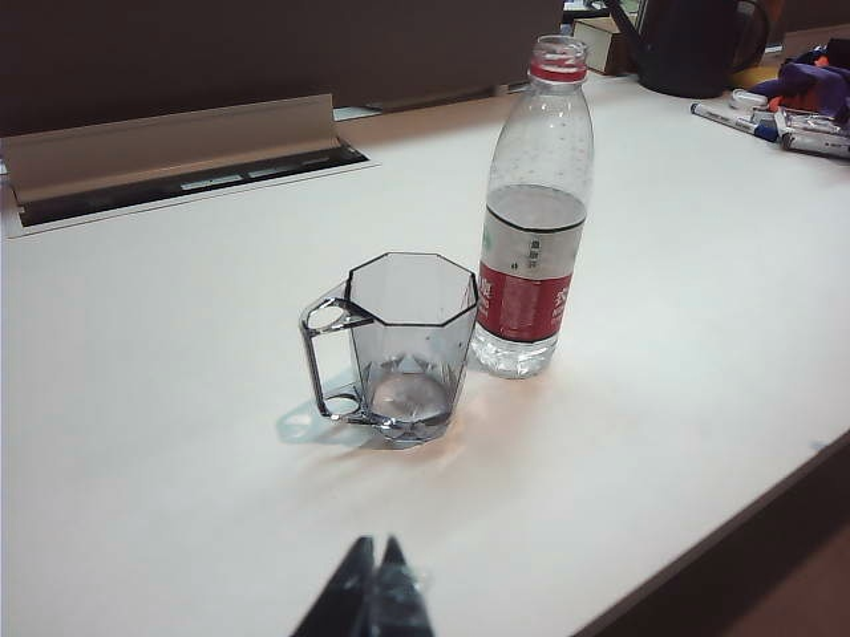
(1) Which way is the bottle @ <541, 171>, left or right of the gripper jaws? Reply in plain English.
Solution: From the hand's current position, the bottle @ <541, 171> is to the right.
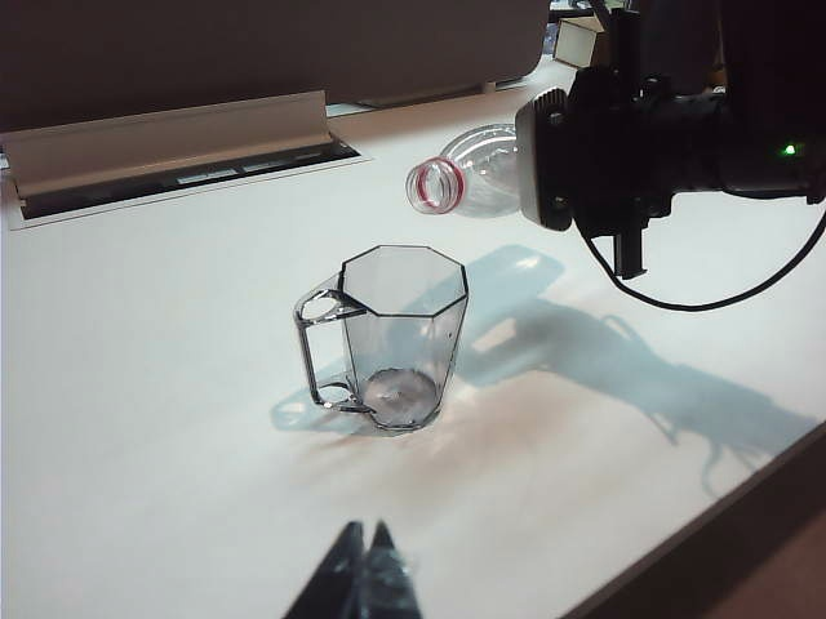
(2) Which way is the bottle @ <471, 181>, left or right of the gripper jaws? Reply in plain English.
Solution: From the hand's current position, the bottle @ <471, 181> is to the right.
